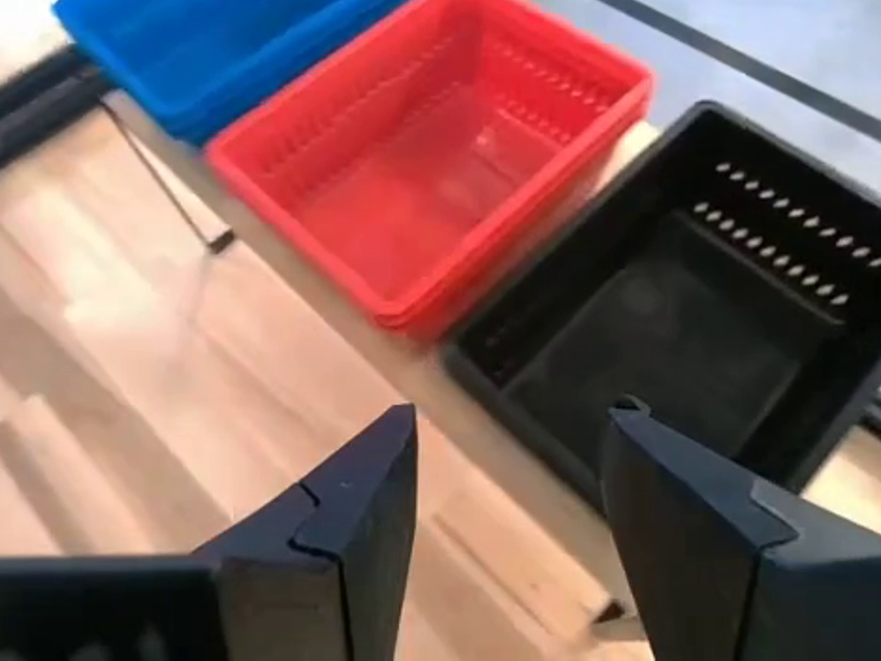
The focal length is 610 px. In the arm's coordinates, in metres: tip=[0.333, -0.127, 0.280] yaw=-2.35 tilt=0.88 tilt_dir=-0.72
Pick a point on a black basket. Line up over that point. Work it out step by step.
Black basket: pixel (735, 294)
Where the gripper would land: (510, 594)
Offset right in the image ≈ 0.102 m
Offset up in the image ≈ 0.104 m
Image right, in the arm's axes = (cos(yaw), sin(yaw)) = (cos(-2.35), sin(-2.35)) = (-0.703, -0.711)
Image up, in the arm's axes = (-sin(yaw), cos(yaw)) = (0.711, -0.703)
Move = offset right × image right + offset up × image up = 0.102 × (-0.703, -0.711) + 0.104 × (0.711, -0.703) = (0.002, -0.146) m
Target = tip + move = (0.333, -0.127) + (0.002, -0.146) = (0.335, -0.273) m
Distance to move = √(0.002² + (-0.146)²) = 0.146 m
Lined up before the move (within 0.02 m)? 0.146 ≥ 0.02, so no
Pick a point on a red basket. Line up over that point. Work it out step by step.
Red basket: pixel (403, 161)
Where the gripper would land: (510, 594)
Offset right in the image ≈ -0.046 m
Offset up in the image ≈ 0.186 m
Image right, in the arm's axes = (cos(yaw), sin(yaw)) = (cos(-2.35), sin(-2.35)) = (-0.703, -0.711)
Image up, in the arm's axes = (-sin(yaw), cos(yaw)) = (0.711, -0.703)
Move = offset right × image right + offset up × image up = -0.046 × (-0.703, -0.711) + 0.186 × (0.711, -0.703) = (0.165, -0.098) m
Target = tip + move = (0.333, -0.127) + (0.165, -0.098) = (0.498, -0.225) m
Distance to move = √(0.165² + (-0.098)²) = 0.192 m
Lined up before the move (within 0.02 m)? 0.192 ≥ 0.02, so no
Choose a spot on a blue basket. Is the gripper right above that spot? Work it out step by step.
Blue basket: pixel (200, 46)
Where the gripper would land: (510, 594)
Offset right in the image ≈ -0.177 m
Offset up in the image ≈ 0.295 m
Image right, in the arm's axes = (cos(yaw), sin(yaw)) = (cos(-2.35), sin(-2.35)) = (-0.703, -0.711)
Image up, in the arm's axes = (-sin(yaw), cos(yaw)) = (0.711, -0.703)
Move = offset right × image right + offset up × image up = -0.177 × (-0.703, -0.711) + 0.295 × (0.711, -0.703) = (0.334, -0.082) m
Target = tip + move = (0.333, -0.127) + (0.334, -0.082) = (0.667, -0.209) m
Distance to move = √(0.334² + (-0.082)²) = 0.344 m
Lined up (within 0.02 m)? 0.344 ≥ 0.02, so no
